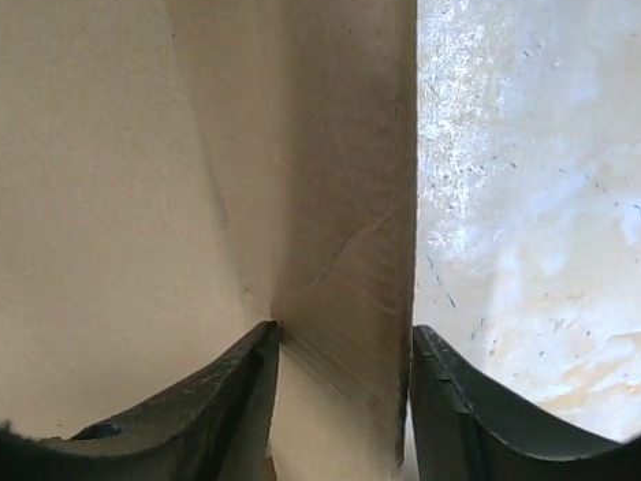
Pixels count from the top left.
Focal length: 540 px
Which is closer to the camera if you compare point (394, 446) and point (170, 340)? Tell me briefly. Point (394, 446).
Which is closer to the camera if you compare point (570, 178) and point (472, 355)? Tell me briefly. Point (570, 178).
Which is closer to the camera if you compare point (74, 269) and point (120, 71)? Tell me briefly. Point (120, 71).
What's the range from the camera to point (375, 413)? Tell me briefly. 13.7 cm from the camera.
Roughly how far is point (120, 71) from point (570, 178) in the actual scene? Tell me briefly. Approximately 12.8 cm.
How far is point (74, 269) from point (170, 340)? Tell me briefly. Straight line: 3.8 cm.
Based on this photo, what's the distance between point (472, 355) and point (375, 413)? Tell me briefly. Roughly 6.9 cm in a straight line.
